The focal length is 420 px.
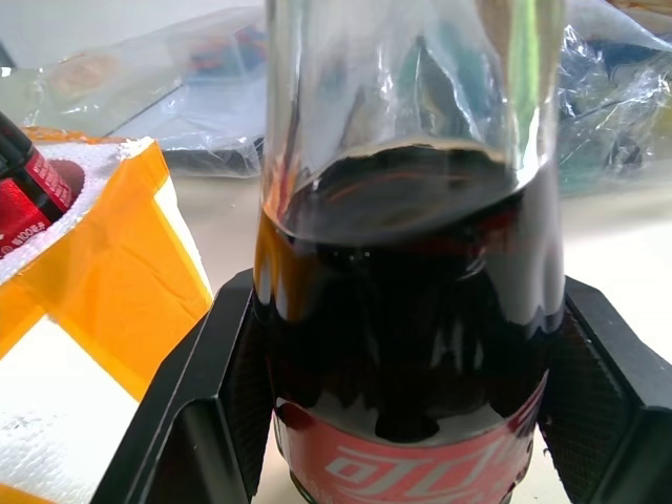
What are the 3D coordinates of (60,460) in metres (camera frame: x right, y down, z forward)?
(-0.070, 0.055, 0.107)

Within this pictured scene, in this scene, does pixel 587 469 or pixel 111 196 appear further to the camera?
pixel 111 196

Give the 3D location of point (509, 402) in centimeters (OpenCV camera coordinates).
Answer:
(2.7, 2.3, 6.2)

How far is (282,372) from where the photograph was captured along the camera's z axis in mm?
67

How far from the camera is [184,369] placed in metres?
0.062

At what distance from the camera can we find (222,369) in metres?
0.061

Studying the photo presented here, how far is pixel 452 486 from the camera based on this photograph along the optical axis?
0.065m

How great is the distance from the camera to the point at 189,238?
15.9 centimetres

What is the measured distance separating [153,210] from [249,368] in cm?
8.9

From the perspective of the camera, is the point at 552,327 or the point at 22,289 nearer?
the point at 552,327

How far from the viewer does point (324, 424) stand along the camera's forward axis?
0.213ft

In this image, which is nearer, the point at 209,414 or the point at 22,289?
the point at 209,414

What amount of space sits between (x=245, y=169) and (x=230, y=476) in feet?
0.839

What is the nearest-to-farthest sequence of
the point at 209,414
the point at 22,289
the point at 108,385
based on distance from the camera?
the point at 209,414
the point at 22,289
the point at 108,385

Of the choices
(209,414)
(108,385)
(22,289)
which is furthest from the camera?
(108,385)

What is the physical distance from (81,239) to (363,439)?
9.2 centimetres

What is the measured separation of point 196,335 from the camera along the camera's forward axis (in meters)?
0.067

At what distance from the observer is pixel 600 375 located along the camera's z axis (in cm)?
6.1

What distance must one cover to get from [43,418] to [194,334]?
0.066m

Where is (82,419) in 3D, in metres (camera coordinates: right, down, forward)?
(-0.068, 0.047, 0.113)

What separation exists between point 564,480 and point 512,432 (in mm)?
14

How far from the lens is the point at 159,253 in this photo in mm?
139

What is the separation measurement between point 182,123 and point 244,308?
0.316m
